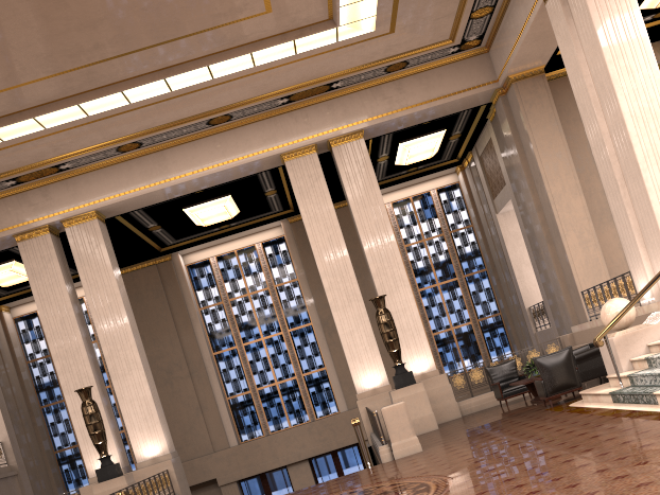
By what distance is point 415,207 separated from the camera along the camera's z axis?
27286 mm

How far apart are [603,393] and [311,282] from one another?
1466 cm

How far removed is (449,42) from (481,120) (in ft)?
12.1

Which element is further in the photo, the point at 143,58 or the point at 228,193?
the point at 228,193

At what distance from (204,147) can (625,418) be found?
1209cm

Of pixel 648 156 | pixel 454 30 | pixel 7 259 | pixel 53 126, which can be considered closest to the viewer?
pixel 648 156

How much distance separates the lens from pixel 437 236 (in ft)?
89.0

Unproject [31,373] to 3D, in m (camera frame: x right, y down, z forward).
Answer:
(-8.47, 3.60, 26.72)

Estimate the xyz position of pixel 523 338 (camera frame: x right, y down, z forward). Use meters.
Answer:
(5.30, 2.48, 25.28)

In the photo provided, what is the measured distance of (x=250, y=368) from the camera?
26651 millimetres

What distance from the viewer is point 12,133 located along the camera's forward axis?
673 inches

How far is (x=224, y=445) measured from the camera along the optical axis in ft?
84.3

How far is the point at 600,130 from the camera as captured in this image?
1449 cm

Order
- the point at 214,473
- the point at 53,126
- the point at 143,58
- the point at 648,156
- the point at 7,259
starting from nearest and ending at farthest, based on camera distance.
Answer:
1. the point at 648,156
2. the point at 143,58
3. the point at 53,126
4. the point at 7,259
5. the point at 214,473

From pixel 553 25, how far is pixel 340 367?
13.1m

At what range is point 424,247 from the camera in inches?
1067

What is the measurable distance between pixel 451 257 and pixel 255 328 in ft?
19.7

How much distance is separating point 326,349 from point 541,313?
249 inches

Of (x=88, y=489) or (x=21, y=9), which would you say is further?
(x=88, y=489)

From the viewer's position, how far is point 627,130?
43.9ft

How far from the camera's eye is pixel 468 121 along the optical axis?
74.7ft

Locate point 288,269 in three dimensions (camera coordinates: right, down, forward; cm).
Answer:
(-120, 66, 2707)
